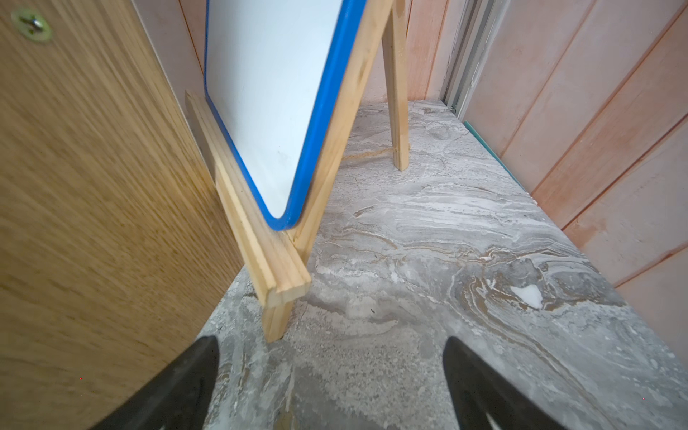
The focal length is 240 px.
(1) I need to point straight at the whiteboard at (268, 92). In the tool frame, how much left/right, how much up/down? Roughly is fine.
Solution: Shift 3 cm left and 8 cm up.
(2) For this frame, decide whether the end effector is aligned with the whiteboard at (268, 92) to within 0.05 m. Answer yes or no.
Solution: no
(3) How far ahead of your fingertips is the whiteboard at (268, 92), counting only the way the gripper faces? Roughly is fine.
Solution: I'd say 7 cm.
